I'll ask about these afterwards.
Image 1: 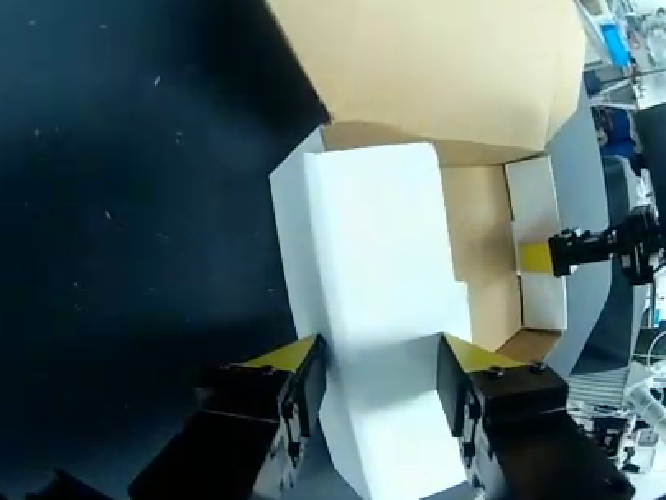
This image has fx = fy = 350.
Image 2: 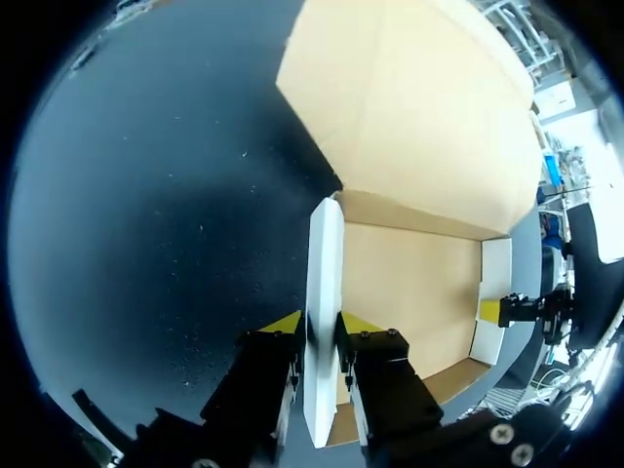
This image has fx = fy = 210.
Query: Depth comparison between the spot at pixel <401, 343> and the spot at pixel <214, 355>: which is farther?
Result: spot at pixel <214, 355>
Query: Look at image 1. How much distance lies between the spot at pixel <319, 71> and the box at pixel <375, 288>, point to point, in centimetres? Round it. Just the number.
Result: 7
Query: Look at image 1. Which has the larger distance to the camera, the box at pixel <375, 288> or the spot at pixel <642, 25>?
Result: spot at pixel <642, 25>
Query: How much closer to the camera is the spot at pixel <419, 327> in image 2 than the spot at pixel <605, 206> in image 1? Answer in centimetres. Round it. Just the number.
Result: 36
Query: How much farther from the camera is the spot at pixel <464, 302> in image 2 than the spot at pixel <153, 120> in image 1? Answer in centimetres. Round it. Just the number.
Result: 6
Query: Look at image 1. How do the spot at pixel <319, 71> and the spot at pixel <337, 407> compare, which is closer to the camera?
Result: spot at pixel <319, 71>
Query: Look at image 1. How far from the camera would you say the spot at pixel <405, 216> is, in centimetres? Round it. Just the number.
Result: 11
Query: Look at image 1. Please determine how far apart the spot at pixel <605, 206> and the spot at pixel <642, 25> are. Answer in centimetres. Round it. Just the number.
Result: 438
